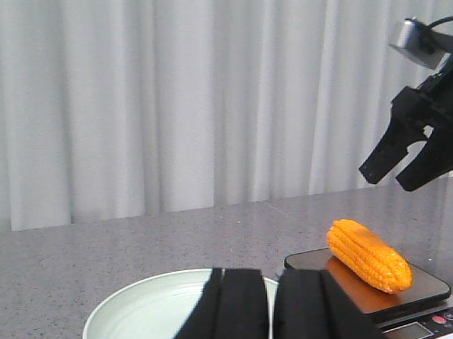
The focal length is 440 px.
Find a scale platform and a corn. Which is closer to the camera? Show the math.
Scale platform: at (427, 321), depth: about 42.3 cm
Corn: at (354, 244), depth: about 47.9 cm
Compare the depths: 42.3 < 47.9
Answer: scale platform
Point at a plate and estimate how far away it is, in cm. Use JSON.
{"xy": [130, 328], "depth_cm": 42.0}
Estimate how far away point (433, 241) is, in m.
0.69
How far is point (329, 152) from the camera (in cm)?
92.9
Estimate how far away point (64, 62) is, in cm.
64.2
